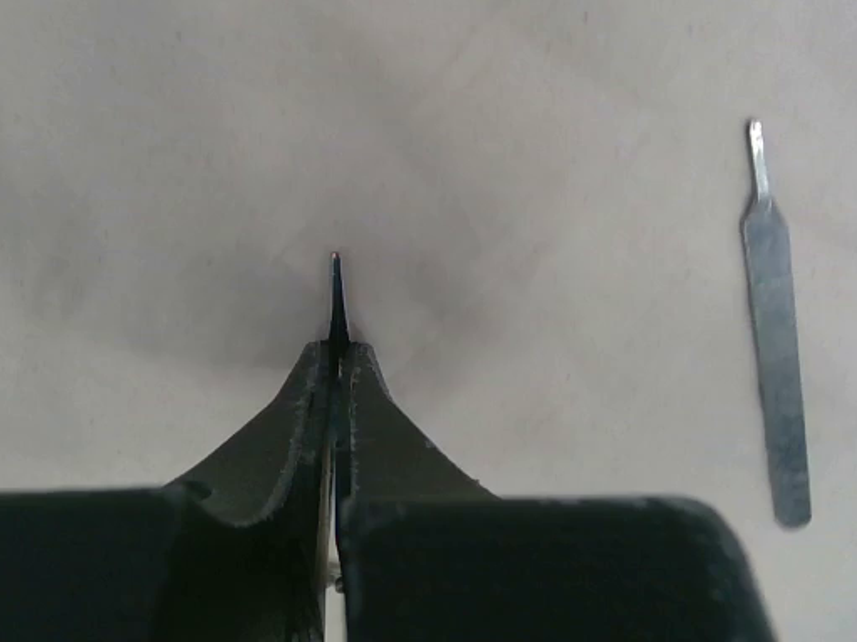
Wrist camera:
**Question:** Across, is the thin pointed metal instrument at (765, 235) bigger than 2.4 centimeters? (Y/N)
**Answer:** N.

**Question:** Can you tell how far the thin pointed metal instrument at (765, 235) is from the camera? (Unit: cm) A rough figure will do. Just the number.
**Answer:** 14

